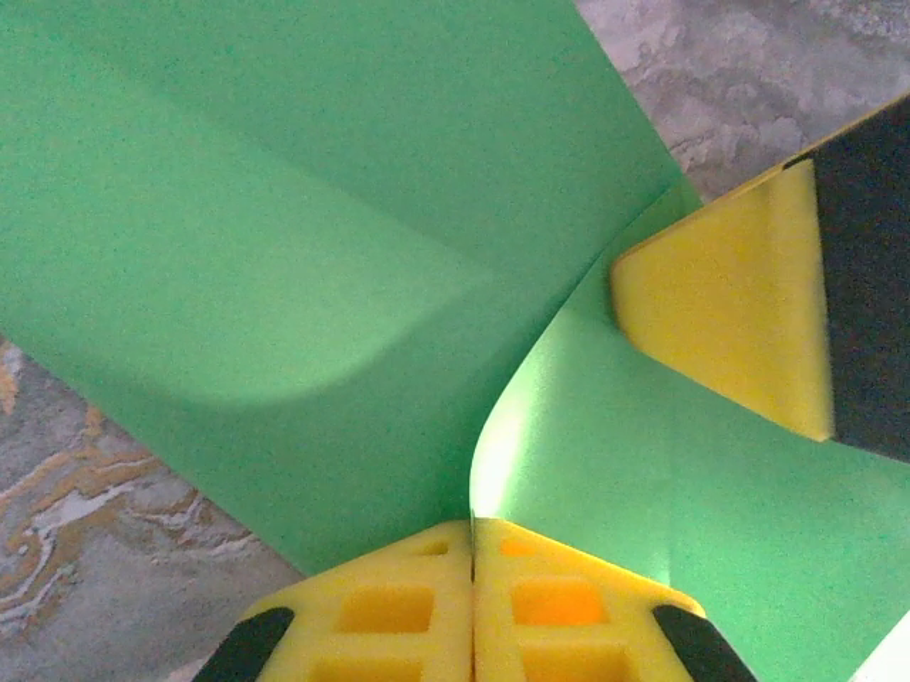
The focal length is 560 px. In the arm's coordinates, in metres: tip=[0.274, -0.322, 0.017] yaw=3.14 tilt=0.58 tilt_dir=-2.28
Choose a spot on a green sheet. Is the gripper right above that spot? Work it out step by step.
Green sheet: at (299, 228)
Where the gripper would land: (469, 551)
Gap right in the image: about -0.027 m
Gap up in the image: about 0.052 m
Image right, in the arm's axes = (cos(yaw), sin(yaw)) = (cos(3.14), sin(3.14)) = (-1.000, 0.002)
Image up, in the arm's axes = (-sin(yaw), cos(yaw)) = (-0.002, -1.000)
Move = gap right * image right + gap up * image up = -0.027 * (-1.000, 0.002) + 0.052 * (-0.002, -1.000) = (0.027, -0.052) m
Goal = tip + move = (0.274, -0.322) + (0.027, -0.052) = (0.301, -0.374) m
Length of the move = sqrt(0.027^2 + (-0.052)^2) = 0.059 m
Lined up (within 0.02 m)? 0.059 >= 0.02, so no
